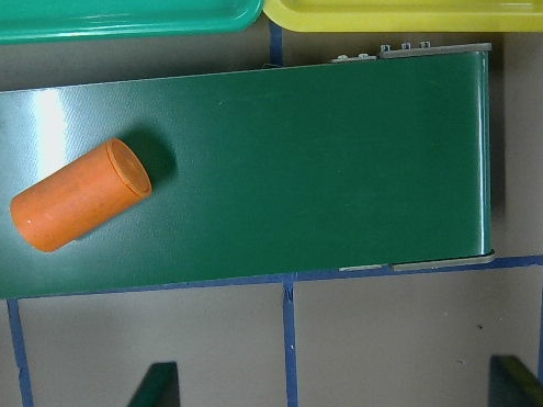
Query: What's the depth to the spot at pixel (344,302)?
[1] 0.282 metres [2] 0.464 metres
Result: 2
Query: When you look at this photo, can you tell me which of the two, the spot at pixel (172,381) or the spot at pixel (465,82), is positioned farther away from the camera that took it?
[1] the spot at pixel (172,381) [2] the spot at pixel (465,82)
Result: 2
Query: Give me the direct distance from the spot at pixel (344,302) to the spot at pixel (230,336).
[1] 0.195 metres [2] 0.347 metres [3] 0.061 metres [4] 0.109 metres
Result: 4
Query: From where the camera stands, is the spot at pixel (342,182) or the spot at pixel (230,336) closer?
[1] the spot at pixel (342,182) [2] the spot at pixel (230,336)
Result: 1
